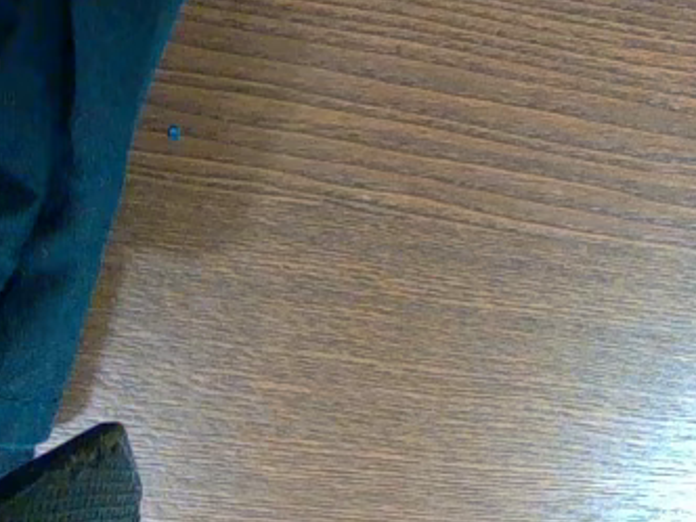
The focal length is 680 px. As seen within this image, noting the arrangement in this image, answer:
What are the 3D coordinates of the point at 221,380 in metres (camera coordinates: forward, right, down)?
(0.210, -0.035, 0.034)

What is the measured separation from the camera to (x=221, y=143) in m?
0.193

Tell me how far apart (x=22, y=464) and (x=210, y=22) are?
12.2 cm

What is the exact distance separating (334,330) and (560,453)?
79 mm

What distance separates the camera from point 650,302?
19.0 cm

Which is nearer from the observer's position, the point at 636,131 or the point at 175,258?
the point at 636,131

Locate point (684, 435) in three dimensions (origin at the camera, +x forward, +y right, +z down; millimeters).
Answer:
(199, 103, 54)

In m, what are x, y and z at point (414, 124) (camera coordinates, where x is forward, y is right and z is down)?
(0.186, 0.018, -0.038)

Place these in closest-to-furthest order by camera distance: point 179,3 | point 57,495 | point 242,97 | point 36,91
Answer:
1. point 57,495
2. point 36,91
3. point 179,3
4. point 242,97

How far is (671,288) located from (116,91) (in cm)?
15.4

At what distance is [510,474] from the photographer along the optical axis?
0.682ft

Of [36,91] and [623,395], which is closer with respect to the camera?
[36,91]

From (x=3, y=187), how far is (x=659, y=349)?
0.171 metres

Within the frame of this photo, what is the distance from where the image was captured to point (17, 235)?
149 mm

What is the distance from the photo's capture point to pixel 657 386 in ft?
0.643

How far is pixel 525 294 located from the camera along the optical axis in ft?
0.636

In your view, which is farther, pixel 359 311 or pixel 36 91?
pixel 359 311

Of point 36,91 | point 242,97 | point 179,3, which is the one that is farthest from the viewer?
point 242,97

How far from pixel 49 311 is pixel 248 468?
8.4 centimetres

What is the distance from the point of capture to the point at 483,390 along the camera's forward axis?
20.2 centimetres

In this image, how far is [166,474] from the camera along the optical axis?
0.219 m

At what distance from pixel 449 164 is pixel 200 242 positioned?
0.073 metres

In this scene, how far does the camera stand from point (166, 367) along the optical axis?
21.1cm
